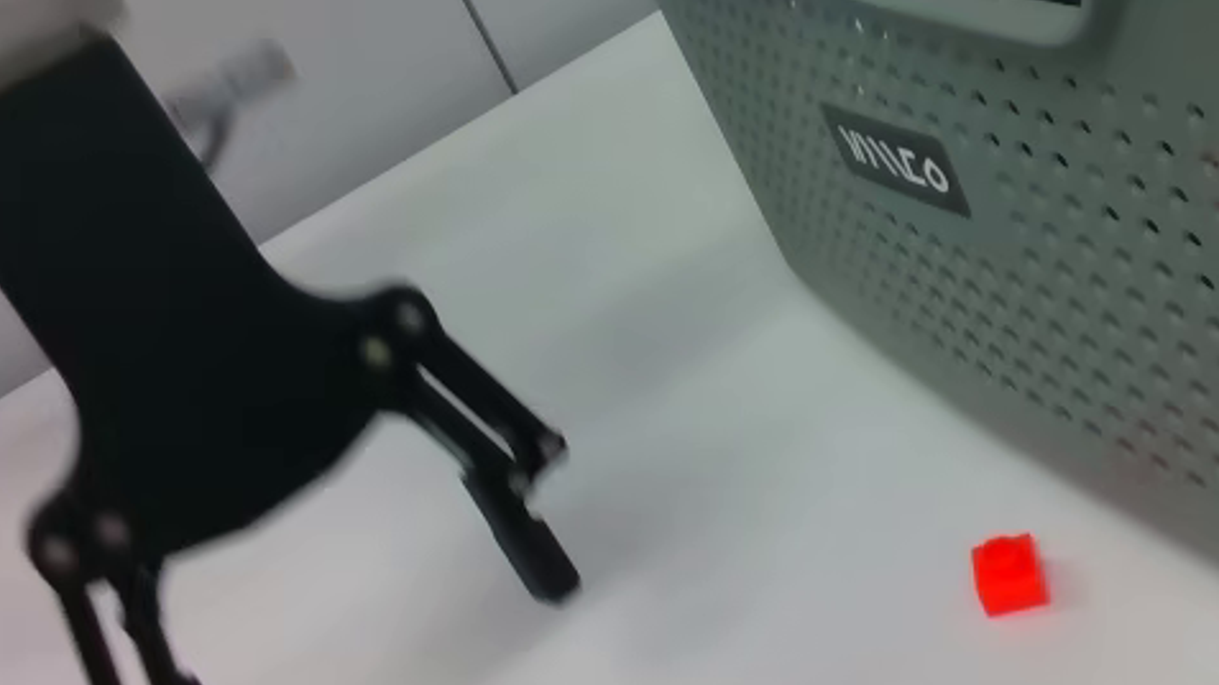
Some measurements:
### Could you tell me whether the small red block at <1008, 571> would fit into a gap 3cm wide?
yes

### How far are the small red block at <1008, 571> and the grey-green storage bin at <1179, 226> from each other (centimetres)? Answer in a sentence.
The 3D distance between the small red block at <1008, 571> and the grey-green storage bin at <1179, 226> comes to 13cm.

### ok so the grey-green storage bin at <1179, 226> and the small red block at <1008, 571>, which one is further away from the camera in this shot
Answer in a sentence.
Of the grey-green storage bin at <1179, 226> and the small red block at <1008, 571>, the one farther from the camera is the small red block.

